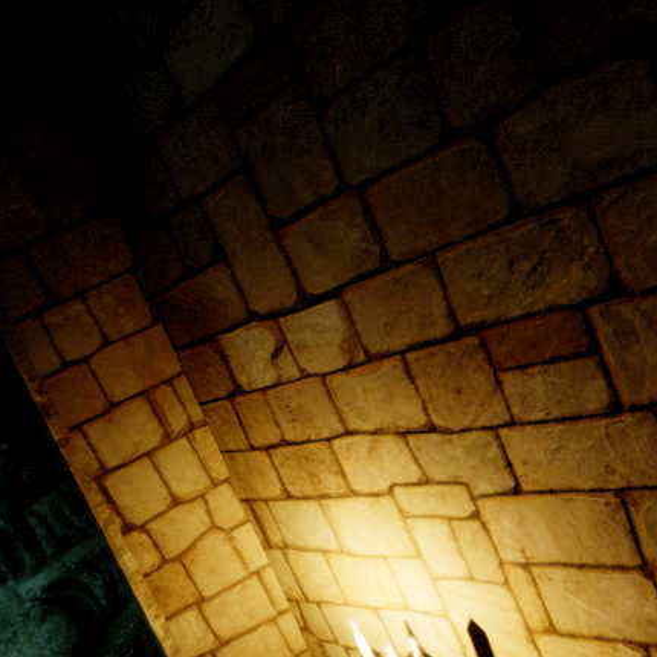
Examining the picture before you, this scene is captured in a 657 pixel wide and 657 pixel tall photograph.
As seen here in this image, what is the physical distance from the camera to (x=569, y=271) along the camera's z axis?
162 cm

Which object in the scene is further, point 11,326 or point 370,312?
point 11,326

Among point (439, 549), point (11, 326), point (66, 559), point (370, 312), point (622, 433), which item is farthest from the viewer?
point (66, 559)

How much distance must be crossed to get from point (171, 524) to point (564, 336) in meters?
2.41

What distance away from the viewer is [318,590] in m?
2.89

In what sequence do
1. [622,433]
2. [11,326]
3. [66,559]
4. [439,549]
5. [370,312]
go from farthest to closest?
[66,559] > [11,326] > [439,549] > [370,312] > [622,433]

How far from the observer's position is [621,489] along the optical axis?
1.79m

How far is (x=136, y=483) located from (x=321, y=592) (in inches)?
49.8

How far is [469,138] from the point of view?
5.29ft

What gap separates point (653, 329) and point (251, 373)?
1697 millimetres

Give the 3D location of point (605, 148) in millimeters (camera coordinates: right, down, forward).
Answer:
(781, -510, 1454)

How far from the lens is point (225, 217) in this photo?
7.34 feet

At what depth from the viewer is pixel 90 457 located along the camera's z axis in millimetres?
2740

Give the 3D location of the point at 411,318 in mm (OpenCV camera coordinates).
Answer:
(320, -39, 1950)

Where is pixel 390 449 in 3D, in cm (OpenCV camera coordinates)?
(27, 55, 224)

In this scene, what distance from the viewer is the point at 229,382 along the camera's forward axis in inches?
103

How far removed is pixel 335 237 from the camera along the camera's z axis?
198cm

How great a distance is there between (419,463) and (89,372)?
6.12 ft

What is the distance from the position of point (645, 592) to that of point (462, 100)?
1862mm

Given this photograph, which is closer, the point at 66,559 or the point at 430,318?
the point at 430,318

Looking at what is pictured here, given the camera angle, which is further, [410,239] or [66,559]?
[66,559]

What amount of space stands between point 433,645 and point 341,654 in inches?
29.4

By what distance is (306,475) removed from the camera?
2586mm
